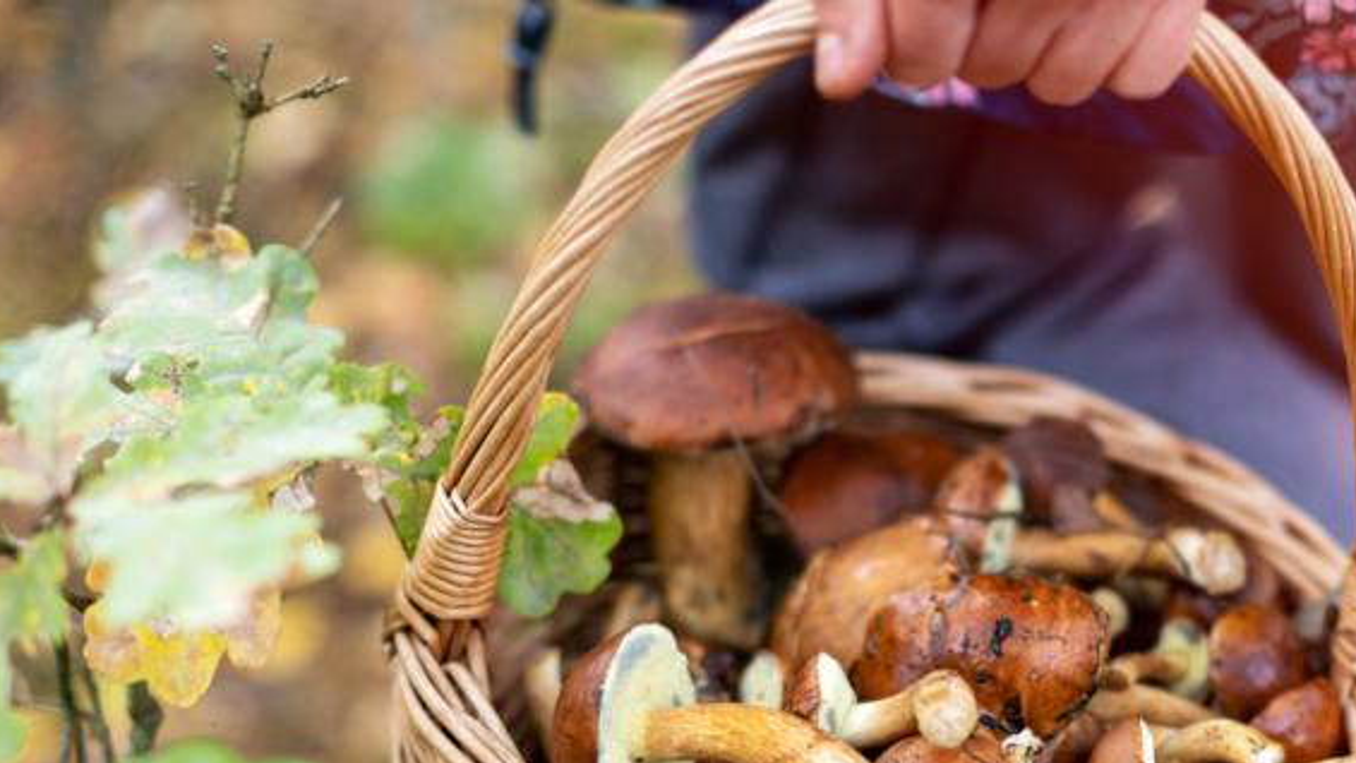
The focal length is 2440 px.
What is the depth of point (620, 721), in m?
0.716
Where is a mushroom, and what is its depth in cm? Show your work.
Location: (714, 435)
Edges: (702, 637), (721, 293)
Apparent size = √((721 - 702)² + (637 - 293)²) = 345 px
Real size ≈ 11.5 cm
Depth = focal length · real size / apparent size = 2440 · 11.5 / 345 = 81.3 cm
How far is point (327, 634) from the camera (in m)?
1.345
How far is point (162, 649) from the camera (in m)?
0.676
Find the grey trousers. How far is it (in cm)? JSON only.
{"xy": [1237, 373], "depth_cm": 100.3}
